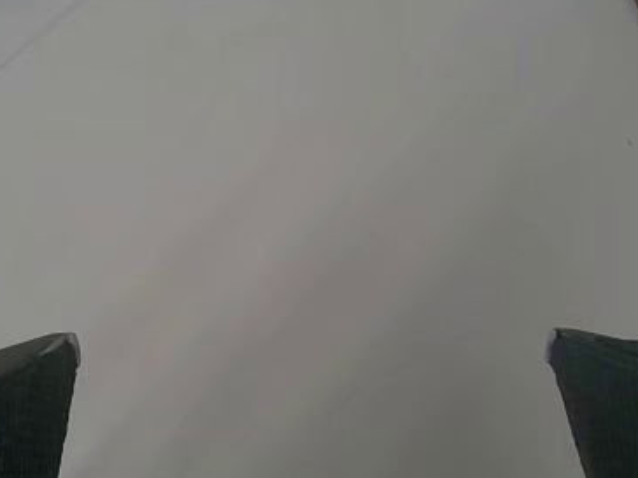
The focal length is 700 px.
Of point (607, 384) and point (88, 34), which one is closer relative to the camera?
point (607, 384)

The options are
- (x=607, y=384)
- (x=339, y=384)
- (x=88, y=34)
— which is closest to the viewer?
(x=607, y=384)

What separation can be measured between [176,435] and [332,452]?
0.123 ft

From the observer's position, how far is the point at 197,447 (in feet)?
0.52

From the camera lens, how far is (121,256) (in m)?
0.19

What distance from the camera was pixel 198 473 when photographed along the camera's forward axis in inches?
6.04

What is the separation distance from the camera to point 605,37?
0.720ft

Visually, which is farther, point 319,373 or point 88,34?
point 88,34

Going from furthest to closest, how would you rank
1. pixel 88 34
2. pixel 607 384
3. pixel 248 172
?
1. pixel 88 34
2. pixel 248 172
3. pixel 607 384

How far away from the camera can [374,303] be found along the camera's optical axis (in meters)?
0.18

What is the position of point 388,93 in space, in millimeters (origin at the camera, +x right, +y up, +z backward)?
(20, 44, -215)

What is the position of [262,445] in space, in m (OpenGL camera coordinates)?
(-0.013, -0.048, -0.158)

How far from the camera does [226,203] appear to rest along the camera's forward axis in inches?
7.85

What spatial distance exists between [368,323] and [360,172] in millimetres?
48

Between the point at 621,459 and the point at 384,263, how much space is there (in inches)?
4.09

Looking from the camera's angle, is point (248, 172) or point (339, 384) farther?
point (248, 172)

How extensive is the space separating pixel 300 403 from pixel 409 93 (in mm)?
102

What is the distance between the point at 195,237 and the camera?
0.638 feet

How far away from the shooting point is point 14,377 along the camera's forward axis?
7.5 cm

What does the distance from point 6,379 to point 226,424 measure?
3.73 inches

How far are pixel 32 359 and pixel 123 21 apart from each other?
187 millimetres

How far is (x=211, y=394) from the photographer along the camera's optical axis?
0.551ft

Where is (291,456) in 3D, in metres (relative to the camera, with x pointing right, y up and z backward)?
(-0.006, -0.050, -0.156)
